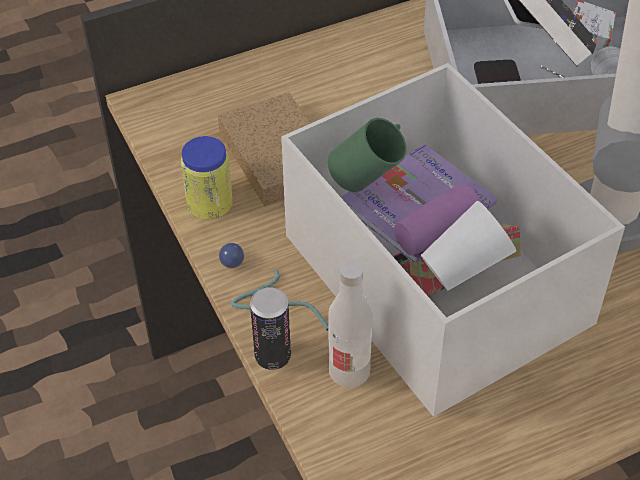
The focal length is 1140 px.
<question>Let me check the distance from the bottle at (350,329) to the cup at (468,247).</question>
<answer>0.2 m</answer>
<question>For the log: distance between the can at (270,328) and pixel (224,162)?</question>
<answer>0.3 m</answer>
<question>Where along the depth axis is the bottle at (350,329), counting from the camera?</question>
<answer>1.5 m</answer>
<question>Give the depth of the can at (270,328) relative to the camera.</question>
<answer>1.6 m</answer>
